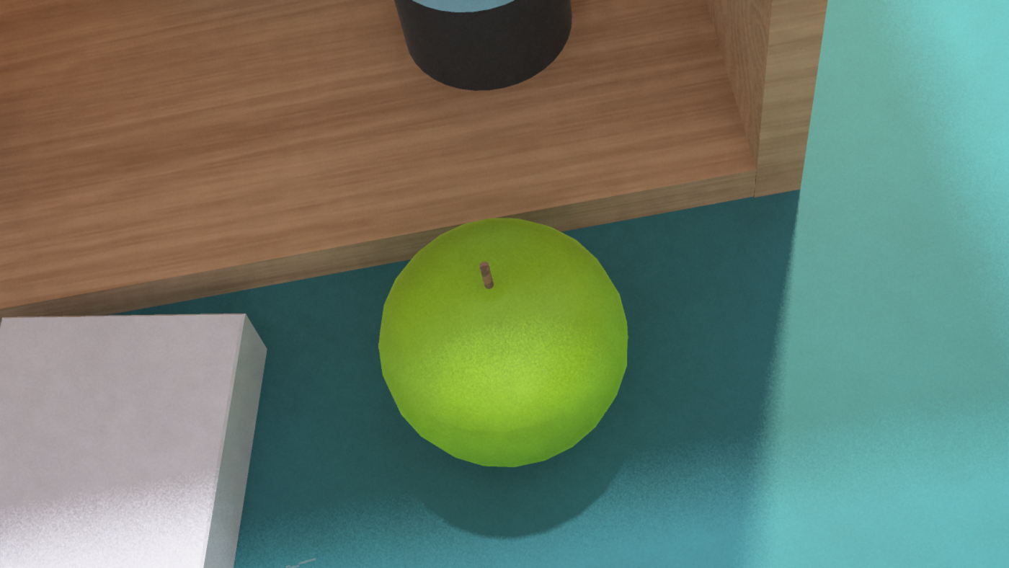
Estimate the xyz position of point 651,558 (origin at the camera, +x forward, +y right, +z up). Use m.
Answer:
(0.370, 0.042, -0.079)

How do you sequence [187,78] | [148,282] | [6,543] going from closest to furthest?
[6,543], [148,282], [187,78]

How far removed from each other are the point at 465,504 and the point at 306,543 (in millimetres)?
49

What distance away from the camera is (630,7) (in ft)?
1.489

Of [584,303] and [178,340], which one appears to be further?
[178,340]

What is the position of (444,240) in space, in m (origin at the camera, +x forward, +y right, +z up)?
(0.362, -0.017, 0.012)

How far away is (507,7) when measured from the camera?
410 mm

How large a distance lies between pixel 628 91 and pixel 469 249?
0.112 m

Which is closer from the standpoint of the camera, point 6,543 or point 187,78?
point 6,543

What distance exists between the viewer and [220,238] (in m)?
0.425

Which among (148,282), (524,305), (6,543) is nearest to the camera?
(524,305)

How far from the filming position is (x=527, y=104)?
438mm

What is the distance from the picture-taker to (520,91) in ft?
1.447

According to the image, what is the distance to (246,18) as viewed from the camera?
473 millimetres

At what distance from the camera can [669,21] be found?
17.66 inches

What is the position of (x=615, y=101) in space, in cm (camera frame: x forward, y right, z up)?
(43.4, 3.8, 6.2)

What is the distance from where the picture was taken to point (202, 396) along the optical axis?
1.261 feet

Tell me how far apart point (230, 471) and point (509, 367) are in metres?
0.099

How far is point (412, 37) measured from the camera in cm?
43.6

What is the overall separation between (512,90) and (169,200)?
122 millimetres

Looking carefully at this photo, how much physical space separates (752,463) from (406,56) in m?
0.187

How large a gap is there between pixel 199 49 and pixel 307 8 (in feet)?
0.138

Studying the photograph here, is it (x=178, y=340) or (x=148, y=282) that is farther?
(x=148, y=282)
